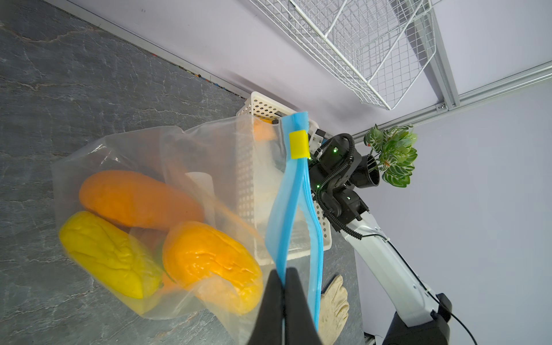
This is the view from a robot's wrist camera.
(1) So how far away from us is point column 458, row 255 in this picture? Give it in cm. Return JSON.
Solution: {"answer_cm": 59.0}
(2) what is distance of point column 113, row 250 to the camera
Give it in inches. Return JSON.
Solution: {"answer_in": 8.5}
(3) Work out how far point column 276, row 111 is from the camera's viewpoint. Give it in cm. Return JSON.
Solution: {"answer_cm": 49.9}
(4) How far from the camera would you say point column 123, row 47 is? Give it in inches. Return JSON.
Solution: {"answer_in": 13.6}
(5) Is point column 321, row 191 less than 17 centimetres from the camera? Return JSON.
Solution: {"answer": false}
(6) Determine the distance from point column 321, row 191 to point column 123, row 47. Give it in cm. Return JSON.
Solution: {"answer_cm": 43.2}
